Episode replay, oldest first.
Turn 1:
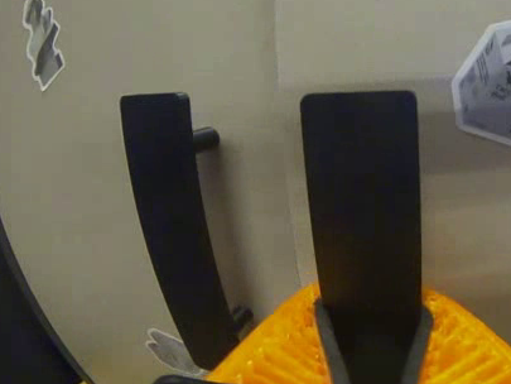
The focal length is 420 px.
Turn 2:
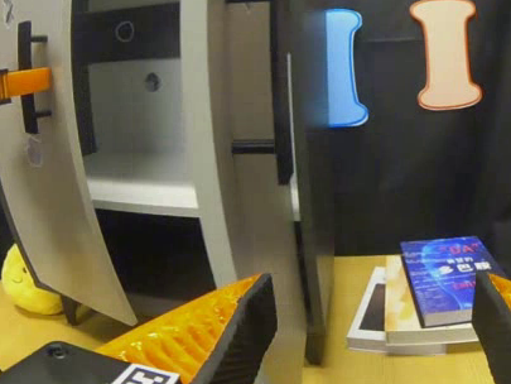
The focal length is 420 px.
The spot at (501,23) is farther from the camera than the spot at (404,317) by 0.035 m.
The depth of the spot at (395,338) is 0.199 m.
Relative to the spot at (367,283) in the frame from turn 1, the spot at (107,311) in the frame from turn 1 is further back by 0.139 m.
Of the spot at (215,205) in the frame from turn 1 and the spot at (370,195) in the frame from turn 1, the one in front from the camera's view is the spot at (370,195) in the frame from turn 1.
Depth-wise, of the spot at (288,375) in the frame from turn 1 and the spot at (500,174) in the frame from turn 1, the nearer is the spot at (288,375) in the frame from turn 1.
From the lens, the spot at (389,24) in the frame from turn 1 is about 0.113 m away.
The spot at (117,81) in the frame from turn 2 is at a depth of 0.263 m.
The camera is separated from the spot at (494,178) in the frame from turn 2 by 0.275 m.
